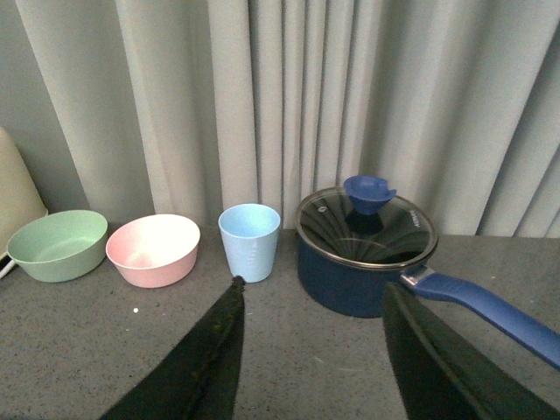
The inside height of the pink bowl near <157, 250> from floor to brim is 1.7 inches.
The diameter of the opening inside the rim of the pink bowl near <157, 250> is 5.0 inches.
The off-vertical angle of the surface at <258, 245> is 12°.
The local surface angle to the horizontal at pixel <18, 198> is 86°.
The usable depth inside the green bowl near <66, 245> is 1.7 inches.
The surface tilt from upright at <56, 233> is 24°.
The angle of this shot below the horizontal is 30°.
